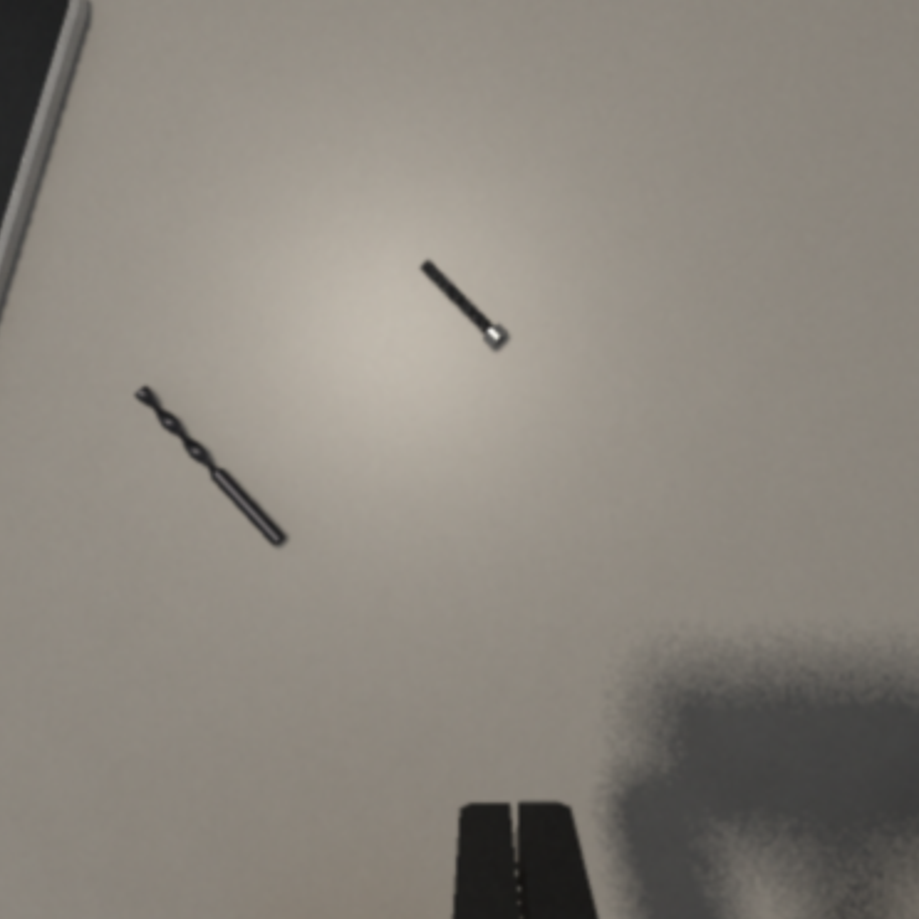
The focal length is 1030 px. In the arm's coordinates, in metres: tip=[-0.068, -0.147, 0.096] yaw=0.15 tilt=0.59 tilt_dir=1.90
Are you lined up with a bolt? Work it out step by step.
Bolt: pixel (464, 305)
Going straight down, the gripper lands at: (536, 665)
Offset right in the picture ≈ -0.017 m
Offset up in the picture ≈ 0.094 m
Picture right, in the arm's axes = (cos(yaw), sin(yaw)) = (cos(0.15), sin(0.15)) = (0.989, 0.149)
Picture up, in the arm's axes = (-sin(yaw), cos(yaw)) = (-0.149, 0.989)
Move = offset right * picture right + offset up * picture up = -0.017 * (0.989, 0.149) + 0.094 * (-0.149, 0.989) = (-0.031, 0.090) m
Goal = tip + move = (-0.068, -0.147) + (-0.031, 0.090) = (-0.099, -0.057) m
Distance to move = sqrt((-0.031)^2 + 0.090^2) = 0.095 m
Lined up (within 0.02 m)? 0.095 >= 0.02, so no
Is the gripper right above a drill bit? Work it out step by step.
Drill bit: pixel (214, 471)
Going straight down, the gripper lands at: (536, 665)
Offset right in the picture ≈ -0.085 m
Offset up in the picture ≈ 0.050 m
Picture right, in the arm's axes = (cos(yaw), sin(yaw)) = (cos(0.15), sin(0.15)) = (0.989, 0.149)
Picture up, in the arm's axes = (-sin(yaw), cos(yaw)) = (-0.149, 0.989)
Move = offset right * picture right + offset up * picture up = -0.085 * (0.989, 0.149) + 0.050 * (-0.149, 0.989) = (-0.092, 0.037) m
Goal = tip + move = (-0.068, -0.147) + (-0.092, 0.037) = (-0.160, -0.110) m
Distance to move = sqrt((-0.092)^2 + 0.037^2) = 0.099 m
Lined up (within 0.02 m)? 0.099 >= 0.02, so no
